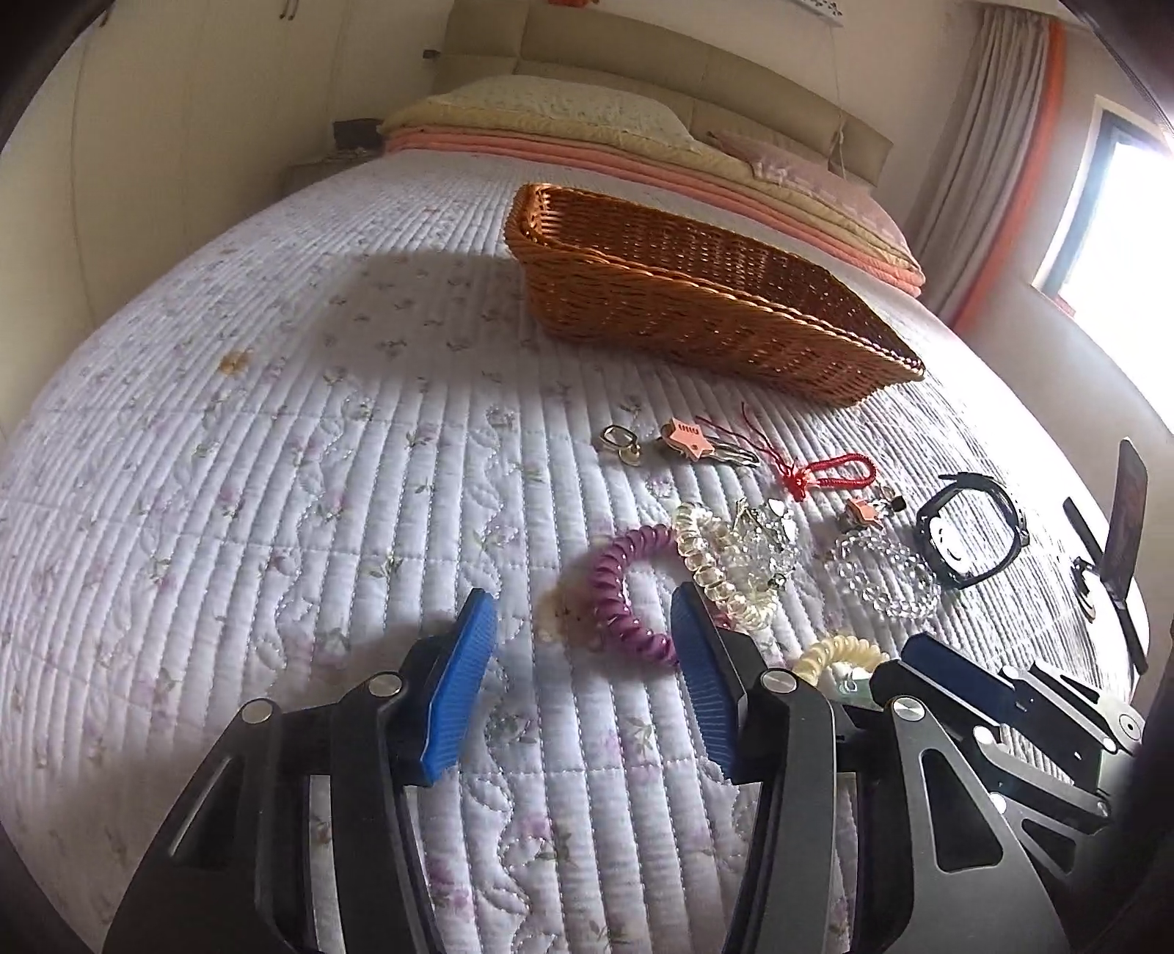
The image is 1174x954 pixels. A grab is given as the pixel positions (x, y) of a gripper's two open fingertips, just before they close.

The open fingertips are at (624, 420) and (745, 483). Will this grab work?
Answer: Yes

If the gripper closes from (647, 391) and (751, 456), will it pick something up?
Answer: No

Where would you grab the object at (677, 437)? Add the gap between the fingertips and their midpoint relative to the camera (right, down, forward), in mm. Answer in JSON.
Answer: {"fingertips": [[643, 426], [729, 473]], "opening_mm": 45, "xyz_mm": [45, -16, 201]}

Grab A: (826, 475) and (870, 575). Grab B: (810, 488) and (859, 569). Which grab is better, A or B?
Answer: A

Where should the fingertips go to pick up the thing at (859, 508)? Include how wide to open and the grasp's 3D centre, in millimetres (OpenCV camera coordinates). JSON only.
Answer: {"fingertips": [[844, 494], [867, 553]], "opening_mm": 38, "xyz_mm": [135, 18, 198]}

